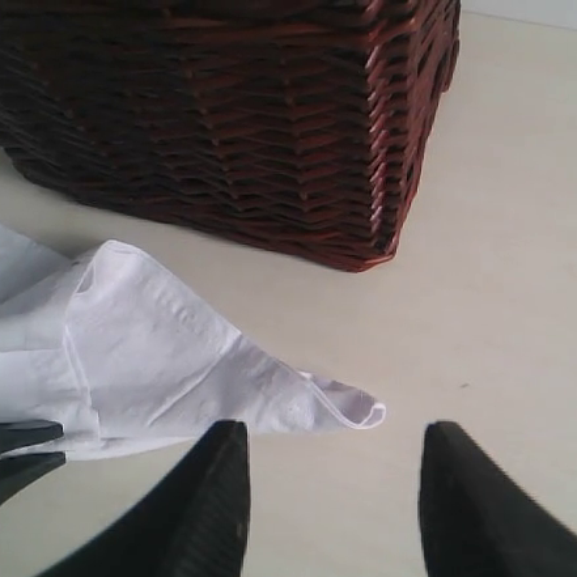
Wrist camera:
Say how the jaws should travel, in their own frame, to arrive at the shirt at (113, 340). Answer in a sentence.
It's 14.1 cm left, 10.5 cm down and 28.3 cm forward in the gripper's frame.
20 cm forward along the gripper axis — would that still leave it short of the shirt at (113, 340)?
Yes
